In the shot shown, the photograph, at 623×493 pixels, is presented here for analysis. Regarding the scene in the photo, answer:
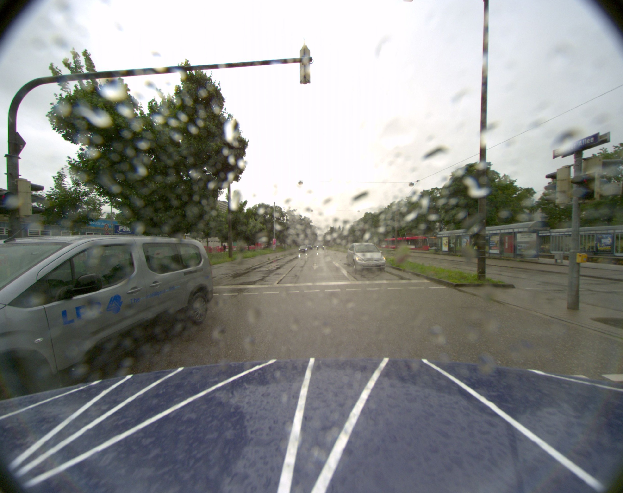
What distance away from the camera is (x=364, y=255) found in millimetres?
12511

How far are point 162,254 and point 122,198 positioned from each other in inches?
401

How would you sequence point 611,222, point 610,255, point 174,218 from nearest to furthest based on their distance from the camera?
point 174,218 → point 610,255 → point 611,222

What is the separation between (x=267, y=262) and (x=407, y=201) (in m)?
72.3

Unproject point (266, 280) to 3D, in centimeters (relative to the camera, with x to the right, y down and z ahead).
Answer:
(-227, 156, 1072)

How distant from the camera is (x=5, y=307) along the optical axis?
71.5 inches

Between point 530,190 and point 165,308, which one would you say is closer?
point 165,308

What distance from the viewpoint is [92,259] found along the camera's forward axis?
2.57 meters

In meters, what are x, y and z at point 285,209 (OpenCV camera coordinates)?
(-7.98, -11.43, 63.38)

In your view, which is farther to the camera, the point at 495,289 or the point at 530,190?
the point at 530,190

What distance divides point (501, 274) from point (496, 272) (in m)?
0.35

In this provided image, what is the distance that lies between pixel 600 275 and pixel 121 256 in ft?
65.2

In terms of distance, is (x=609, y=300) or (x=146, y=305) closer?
(x=146, y=305)

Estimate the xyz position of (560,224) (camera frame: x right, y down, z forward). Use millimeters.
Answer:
(47655, -4644, 42108)

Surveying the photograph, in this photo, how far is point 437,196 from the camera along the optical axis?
6761 centimetres

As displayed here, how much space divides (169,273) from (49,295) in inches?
66.0

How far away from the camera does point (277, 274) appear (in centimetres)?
1305

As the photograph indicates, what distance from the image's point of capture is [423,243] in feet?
152

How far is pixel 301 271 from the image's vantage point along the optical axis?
13.7 m

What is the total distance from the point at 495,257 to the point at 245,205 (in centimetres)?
2643

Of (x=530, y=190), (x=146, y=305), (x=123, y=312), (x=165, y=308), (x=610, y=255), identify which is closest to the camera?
(x=123, y=312)

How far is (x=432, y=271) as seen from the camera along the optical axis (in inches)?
401

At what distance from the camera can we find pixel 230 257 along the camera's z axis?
73.5 feet
